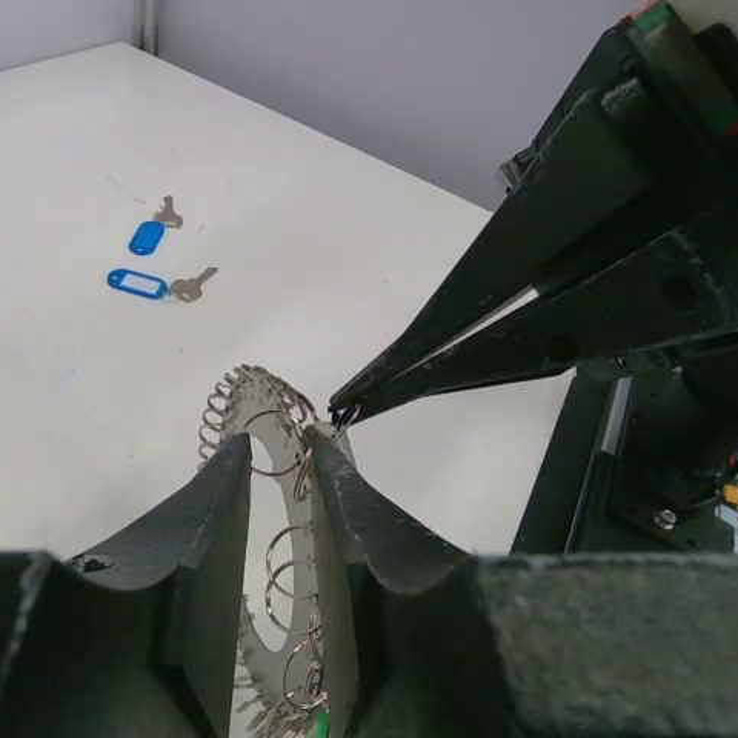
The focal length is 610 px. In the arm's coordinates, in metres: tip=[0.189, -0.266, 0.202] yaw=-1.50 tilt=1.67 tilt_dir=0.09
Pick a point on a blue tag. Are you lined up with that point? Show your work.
Blue tag: pixel (136, 283)
Going straight down, the gripper lands at: (210, 698)
Gap right in the picture ≈ -0.086 m
Gap up in the picture ≈ 0.299 m
Picture right, in the arm's axes = (cos(yaw), sin(yaw)) = (cos(-1.50), sin(-1.50)) = (0.071, -0.997)
Picture up, in the arm's axes = (-sin(yaw), cos(yaw)) = (0.997, 0.071)
Move = gap right * picture right + gap up * picture up = -0.086 * (0.071, -0.997) + 0.299 * (0.997, 0.071) = (0.292, 0.107) m
New position = tip + move = (0.189, -0.266) + (0.292, 0.107) = (0.481, -0.159) m
Length of the move = sqrt(0.292^2 + 0.107^2) = 0.311 m
Lined up (within 0.02 m)? 0.311 >= 0.02, so no
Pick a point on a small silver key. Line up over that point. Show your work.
Small silver key: pixel (186, 291)
Going straight down, the gripper lands at: (210, 698)
Gap right in the picture ≈ -0.046 m
Gap up in the picture ≈ 0.299 m
Picture right, in the arm's axes = (cos(yaw), sin(yaw)) = (cos(-1.50), sin(-1.50)) = (0.071, -0.997)
Picture up, in the arm's axes = (-sin(yaw), cos(yaw)) = (0.997, 0.071)
Move = gap right * picture right + gap up * picture up = -0.046 * (0.071, -0.997) + 0.299 * (0.997, 0.071) = (0.295, 0.067) m
New position = tip + move = (0.189, -0.266) + (0.295, 0.067) = (0.484, -0.199) m
Length of the move = sqrt(0.295^2 + 0.067^2) = 0.303 m
Already lined up (within 0.02 m)? 0.303 >= 0.02, so no
